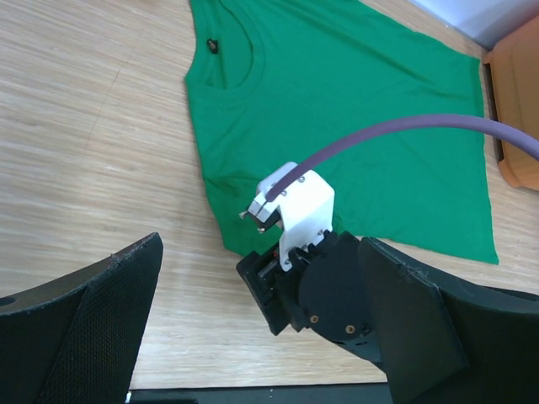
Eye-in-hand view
Query: How far ahead of the fingertips is the cloth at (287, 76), measured along the gripper's pointing direction? Tell me briefly.
Result: Still 14.4 inches.
Query: In order to align with the cloth, should the arm translate left or right? Tell me briefly.
Result: Right for the cloth.
